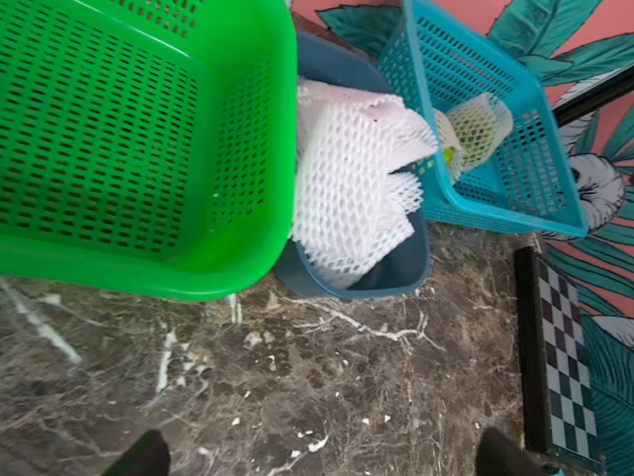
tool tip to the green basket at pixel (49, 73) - 31.0 centimeters
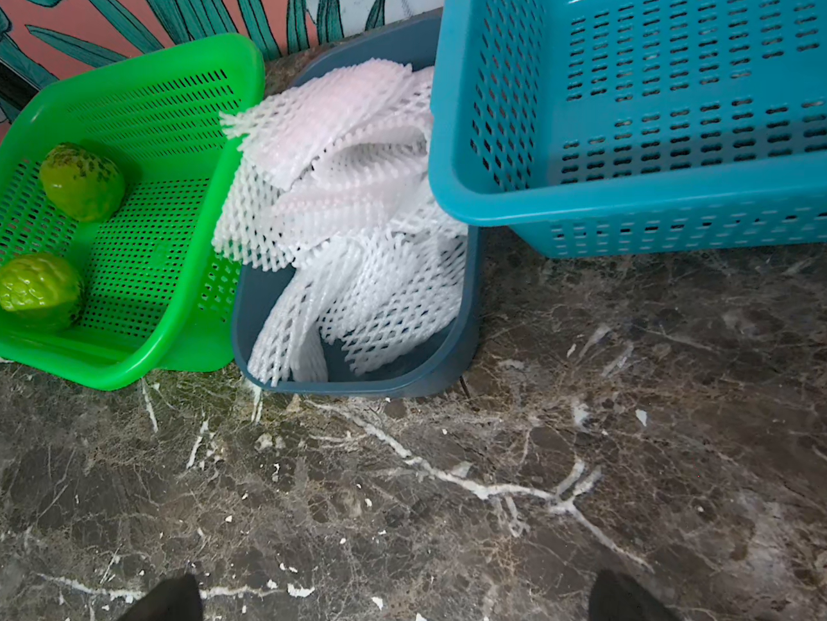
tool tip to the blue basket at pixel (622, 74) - 33.6 centimeters
